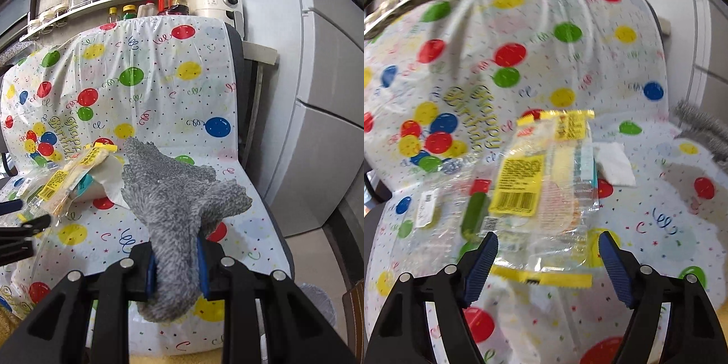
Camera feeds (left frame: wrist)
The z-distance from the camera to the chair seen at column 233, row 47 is 27.4 centimeters.
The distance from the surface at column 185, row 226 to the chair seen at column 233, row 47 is 37.6 centimeters.
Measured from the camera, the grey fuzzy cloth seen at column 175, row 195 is 10.9 centimeters away.
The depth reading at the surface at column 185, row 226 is 9.3 centimeters.
